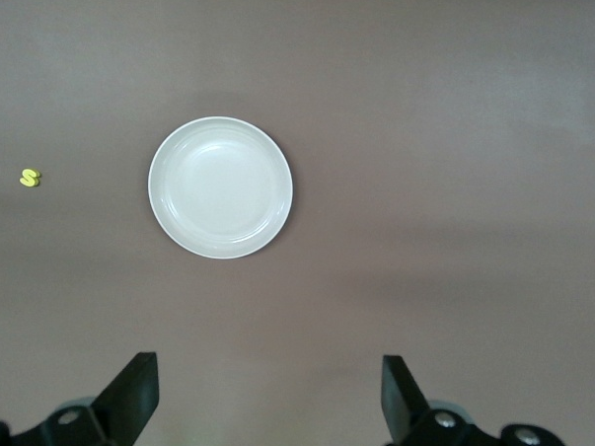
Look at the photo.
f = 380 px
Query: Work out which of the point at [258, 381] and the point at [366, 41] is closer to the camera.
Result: The point at [366, 41]
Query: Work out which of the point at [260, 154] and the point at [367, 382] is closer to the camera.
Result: The point at [260, 154]
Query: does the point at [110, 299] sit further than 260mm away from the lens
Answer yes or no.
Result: Yes
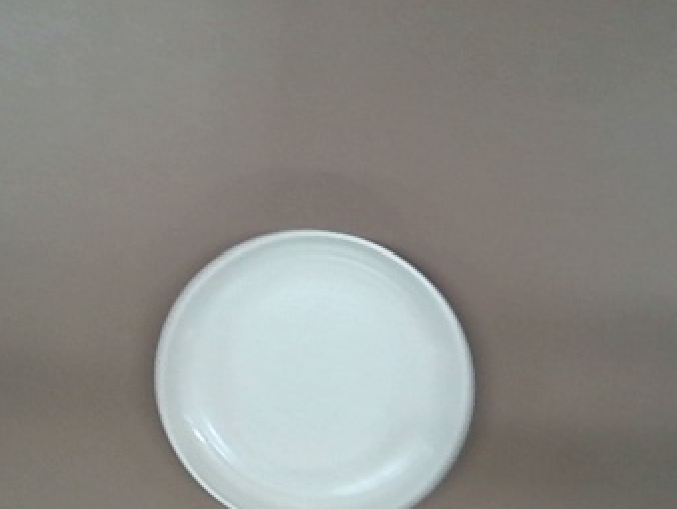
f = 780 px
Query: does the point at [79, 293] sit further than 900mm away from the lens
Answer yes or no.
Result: No
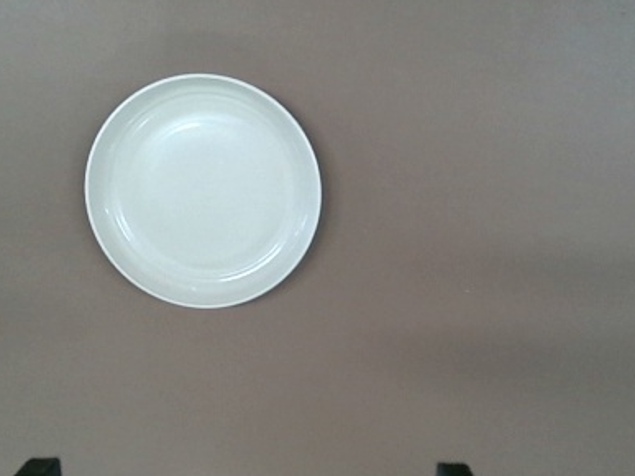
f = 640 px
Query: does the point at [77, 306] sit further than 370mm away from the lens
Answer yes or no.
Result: Yes
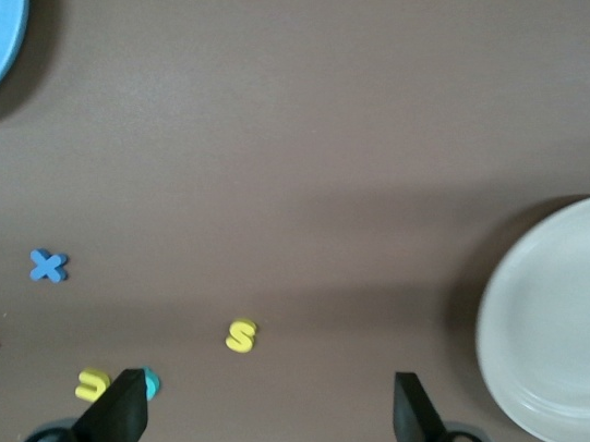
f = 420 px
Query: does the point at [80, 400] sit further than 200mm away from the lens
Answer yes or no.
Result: Yes
